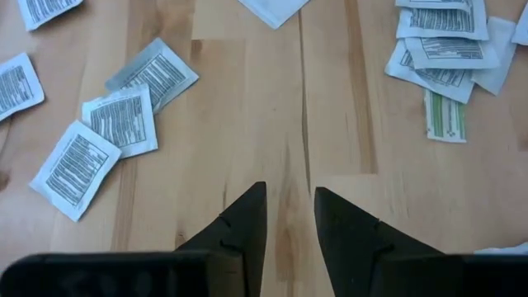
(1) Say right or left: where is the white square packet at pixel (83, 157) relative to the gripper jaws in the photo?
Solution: left
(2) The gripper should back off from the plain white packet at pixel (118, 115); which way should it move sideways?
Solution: right
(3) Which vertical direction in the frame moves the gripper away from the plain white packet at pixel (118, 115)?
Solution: down
